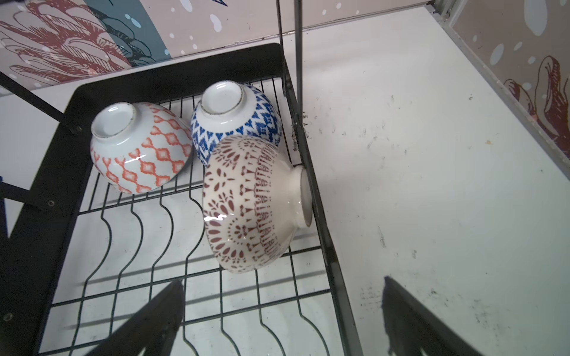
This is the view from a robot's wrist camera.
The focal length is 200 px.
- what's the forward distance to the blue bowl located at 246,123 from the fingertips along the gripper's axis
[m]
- 0.150m
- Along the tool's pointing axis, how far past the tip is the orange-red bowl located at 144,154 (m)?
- 0.140m
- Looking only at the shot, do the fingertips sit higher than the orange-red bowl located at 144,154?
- no
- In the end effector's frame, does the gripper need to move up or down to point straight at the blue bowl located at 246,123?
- up
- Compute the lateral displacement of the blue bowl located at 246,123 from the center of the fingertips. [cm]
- 4.1cm to the left
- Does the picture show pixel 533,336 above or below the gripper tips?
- below
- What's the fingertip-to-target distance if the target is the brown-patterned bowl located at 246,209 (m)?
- 0.053m
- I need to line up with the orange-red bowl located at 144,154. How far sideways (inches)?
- 6.0in to the left
